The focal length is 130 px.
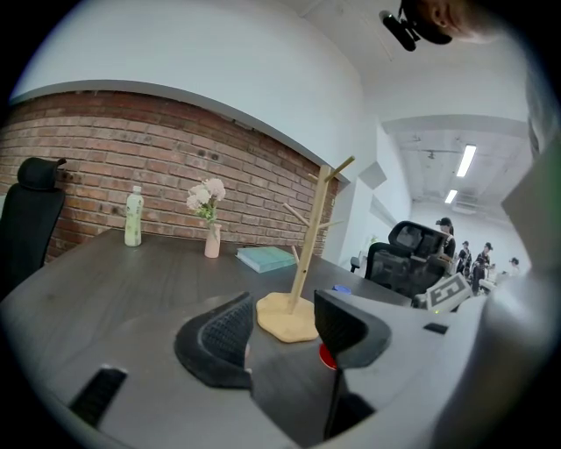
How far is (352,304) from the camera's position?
7.5 centimetres

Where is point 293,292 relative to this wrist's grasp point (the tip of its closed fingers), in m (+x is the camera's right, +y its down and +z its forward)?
(0.019, 0.095, 0.159)

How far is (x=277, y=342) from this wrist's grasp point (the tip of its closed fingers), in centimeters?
18.5

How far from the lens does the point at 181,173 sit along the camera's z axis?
538mm

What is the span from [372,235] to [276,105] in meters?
2.22

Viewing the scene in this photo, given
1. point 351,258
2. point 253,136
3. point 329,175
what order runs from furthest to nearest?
point 351,258
point 253,136
point 329,175

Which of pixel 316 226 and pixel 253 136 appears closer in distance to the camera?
pixel 316 226

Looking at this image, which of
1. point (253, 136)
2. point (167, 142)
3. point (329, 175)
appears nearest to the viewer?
point (329, 175)

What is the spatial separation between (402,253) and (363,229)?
740 mm

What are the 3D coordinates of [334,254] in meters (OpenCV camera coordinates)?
(0.487, 0.276, 1.142)

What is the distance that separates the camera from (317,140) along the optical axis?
794 millimetres

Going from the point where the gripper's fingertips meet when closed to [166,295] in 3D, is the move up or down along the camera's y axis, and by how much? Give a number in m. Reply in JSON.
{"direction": "down", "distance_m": 0.106}

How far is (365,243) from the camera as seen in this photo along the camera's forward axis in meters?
1.82

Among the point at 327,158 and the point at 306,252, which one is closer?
the point at 306,252

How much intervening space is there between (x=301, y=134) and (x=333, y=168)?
373mm

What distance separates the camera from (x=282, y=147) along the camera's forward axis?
818mm

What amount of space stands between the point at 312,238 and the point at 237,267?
33.9cm

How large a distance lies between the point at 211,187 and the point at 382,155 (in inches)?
55.72

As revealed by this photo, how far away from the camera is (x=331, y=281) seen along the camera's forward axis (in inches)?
20.64

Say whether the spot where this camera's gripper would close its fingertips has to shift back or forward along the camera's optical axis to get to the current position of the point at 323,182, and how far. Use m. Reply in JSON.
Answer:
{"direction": "forward", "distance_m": 0.137}

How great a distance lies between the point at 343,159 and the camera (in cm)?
97.5

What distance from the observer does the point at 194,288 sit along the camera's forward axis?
28.0 cm

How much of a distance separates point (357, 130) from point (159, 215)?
1.69m

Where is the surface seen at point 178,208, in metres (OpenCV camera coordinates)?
(-0.512, -0.081, 0.562)

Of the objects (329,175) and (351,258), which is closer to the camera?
(329,175)

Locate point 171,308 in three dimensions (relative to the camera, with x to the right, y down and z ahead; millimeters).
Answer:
(-221, 170, 195)

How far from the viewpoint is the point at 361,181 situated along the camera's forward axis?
1099mm
